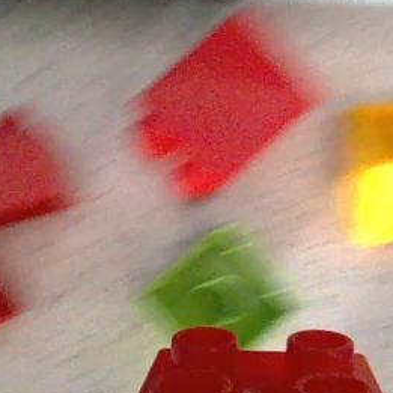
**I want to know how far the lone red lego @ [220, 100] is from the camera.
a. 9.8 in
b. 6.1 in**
b

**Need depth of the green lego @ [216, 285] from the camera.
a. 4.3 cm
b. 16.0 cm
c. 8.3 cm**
b

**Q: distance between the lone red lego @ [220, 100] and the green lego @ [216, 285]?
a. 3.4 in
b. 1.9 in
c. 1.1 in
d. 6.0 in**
b

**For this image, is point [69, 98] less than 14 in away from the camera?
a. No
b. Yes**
b

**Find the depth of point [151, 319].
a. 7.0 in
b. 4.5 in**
a

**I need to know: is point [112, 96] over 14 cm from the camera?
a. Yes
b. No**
a

